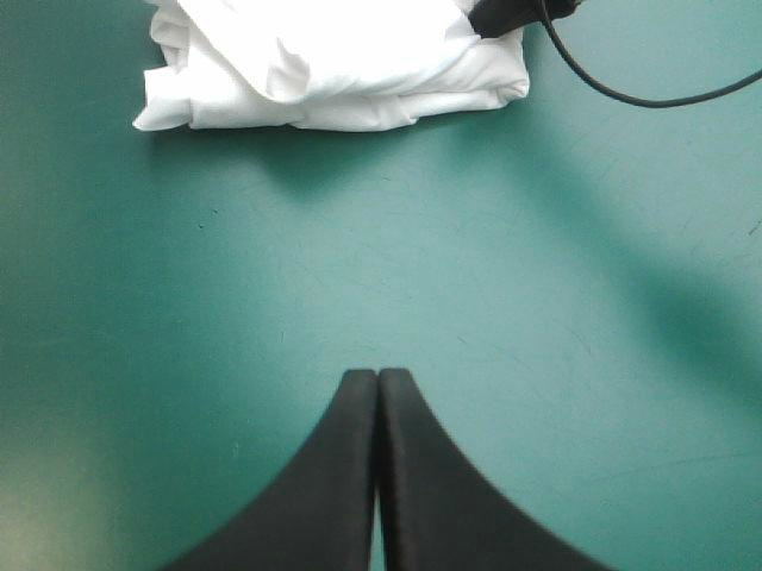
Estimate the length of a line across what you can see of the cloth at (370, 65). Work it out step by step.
True size ≈ 24.6 cm
Endpoints: (167, 65), (523, 65)
Size in pixels = 523 - 167 = 356 px
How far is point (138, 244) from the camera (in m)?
0.36
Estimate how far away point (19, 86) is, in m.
0.38
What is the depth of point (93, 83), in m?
0.39
